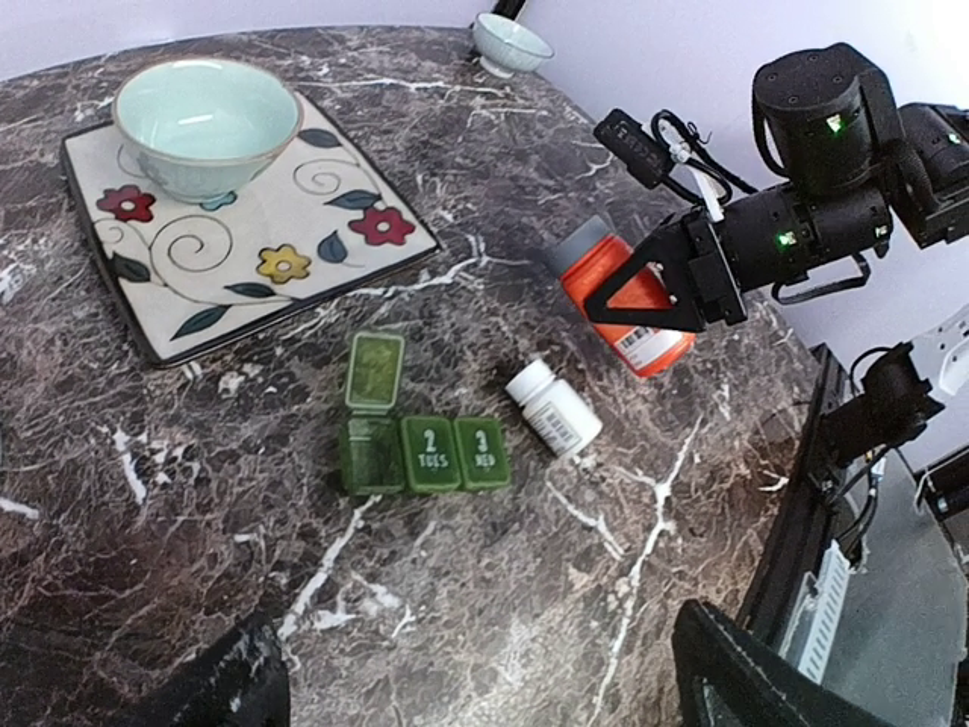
Query: in the photo, does the white bottle located at (556, 412) have to go down or up to get to the floral tray located at (206, 273)?
Result: up
Query: The orange bottle located at (591, 253) stays where it is. Does the white bottle located at (556, 412) need to move up or down in the image to get there?
Result: up
Query: Judging by the photo, is the floral tray located at (206, 273) more to the left or more to the right than the white bottle located at (556, 412)?
Result: left
Query: How should the gripper move laterally to line up with the orange bottle located at (591, 253): to the right or to the left?
Result: right
Query: Would going 6 in forward leave the gripper's fingertips short of the white bottle located at (556, 412)? (Y/N)
Result: Y
Query: Is 6 in of forward travel too little to carry the fingertips to the point where they line up with the floral tray located at (206, 273)? (Y/N)
Result: Y
